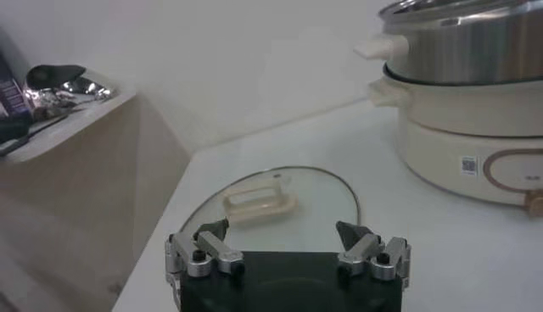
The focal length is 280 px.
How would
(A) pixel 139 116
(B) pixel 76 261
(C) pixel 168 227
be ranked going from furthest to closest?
1. (B) pixel 76 261
2. (A) pixel 139 116
3. (C) pixel 168 227

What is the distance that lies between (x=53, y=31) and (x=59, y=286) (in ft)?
3.050

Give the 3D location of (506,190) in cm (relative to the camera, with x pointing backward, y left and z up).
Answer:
(-29.1, -24.7, -3.5)

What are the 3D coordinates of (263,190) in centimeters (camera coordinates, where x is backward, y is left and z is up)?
(-40.1, 1.3, -4.7)

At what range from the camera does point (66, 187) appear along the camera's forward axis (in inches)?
32.83

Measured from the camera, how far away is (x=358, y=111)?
64.3cm

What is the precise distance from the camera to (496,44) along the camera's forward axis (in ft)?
0.761

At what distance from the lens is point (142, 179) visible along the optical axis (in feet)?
2.679

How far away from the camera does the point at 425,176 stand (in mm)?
371

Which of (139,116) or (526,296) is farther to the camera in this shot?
(139,116)

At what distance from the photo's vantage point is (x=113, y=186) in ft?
2.724

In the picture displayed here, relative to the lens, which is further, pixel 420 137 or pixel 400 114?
pixel 400 114

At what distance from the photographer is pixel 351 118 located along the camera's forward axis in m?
0.625

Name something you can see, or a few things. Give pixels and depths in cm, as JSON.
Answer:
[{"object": "steamer", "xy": [467, 94], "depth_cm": 26.8}, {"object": "cover", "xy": [271, 204], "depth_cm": 39.1}]

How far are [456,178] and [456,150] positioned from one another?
0.038 meters

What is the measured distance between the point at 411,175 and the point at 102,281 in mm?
1124

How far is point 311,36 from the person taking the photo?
0.632 m

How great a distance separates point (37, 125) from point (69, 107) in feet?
0.233
